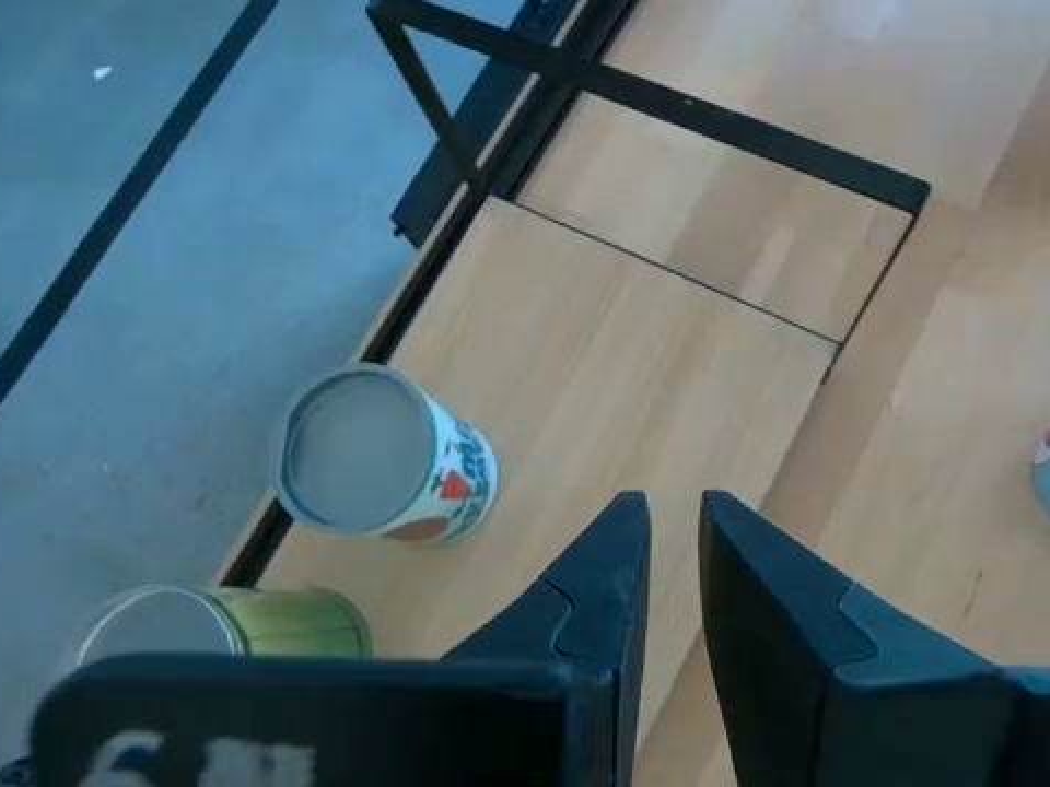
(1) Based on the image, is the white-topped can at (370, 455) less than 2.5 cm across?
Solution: No
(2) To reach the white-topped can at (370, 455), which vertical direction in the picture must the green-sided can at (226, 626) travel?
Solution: Up
